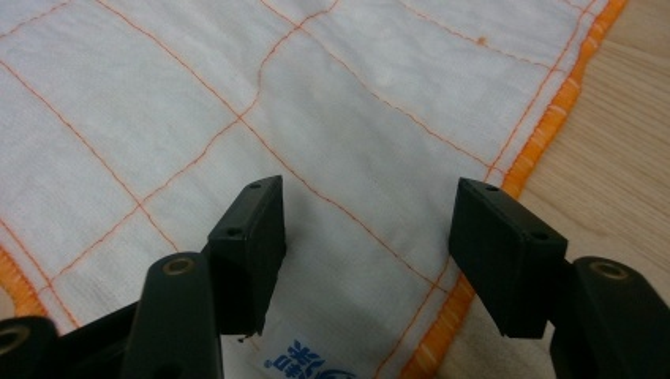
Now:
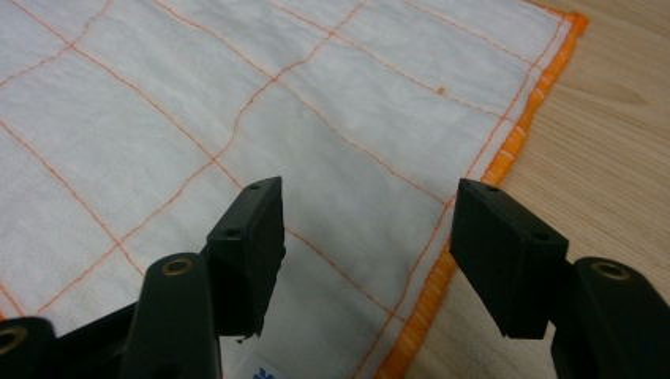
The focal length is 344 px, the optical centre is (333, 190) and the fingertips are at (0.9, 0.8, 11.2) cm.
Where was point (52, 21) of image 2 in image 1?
out of view
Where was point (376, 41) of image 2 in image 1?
out of view
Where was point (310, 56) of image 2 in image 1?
[334, 4]
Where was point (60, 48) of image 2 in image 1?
out of view
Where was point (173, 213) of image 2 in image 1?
[197, 175]
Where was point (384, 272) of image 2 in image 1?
[425, 240]
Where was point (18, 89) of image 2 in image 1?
[29, 37]
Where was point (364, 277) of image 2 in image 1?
[403, 245]
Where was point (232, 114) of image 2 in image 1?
[255, 66]
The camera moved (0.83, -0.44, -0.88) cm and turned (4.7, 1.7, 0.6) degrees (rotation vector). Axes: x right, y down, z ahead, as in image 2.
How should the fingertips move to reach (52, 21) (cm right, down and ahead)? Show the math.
Match in image 1: out of view, so can't triangulate
Estimated depth ≈ 16.9 cm
Right of the camera = (x − centre x) × depth ÷ focal length = (52 − 333) × 16.9 ÷ 344 = -13.8 cm
Down from the camera = (y − centre y) × depth ÷ focal length = (21 − 190) × 16.9 ÷ 344 = -8.3 cm
Offset = (right, down, depth) − fingertips = (-13.8, -8.3, 16.9) − (0.9, 0.8, 11.2) = (-14.7, -9.1, 5.7) cm
Between the fingers? no
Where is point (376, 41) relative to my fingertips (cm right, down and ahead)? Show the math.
Match in image 1: out of view, so can't triangulate
Estimated depth ≈ 16.8 cm
Right of the camera = (x − centre x) × depth ÷ focal length = (376 − 333) × 16.8 ÷ 344 = 2.1 cm
Down from the camera = (y − centre y) × depth ÷ focal length = (41 − 190) × 16.8 ÷ 344 = -7.3 cm
Offset = (right, down, depth) − fingertips = (2.1, -7.3, 16.8) − (0.9, 0.8, 11.2) = (1.2, -8.1, 5.6) cm
Between the fingers? no
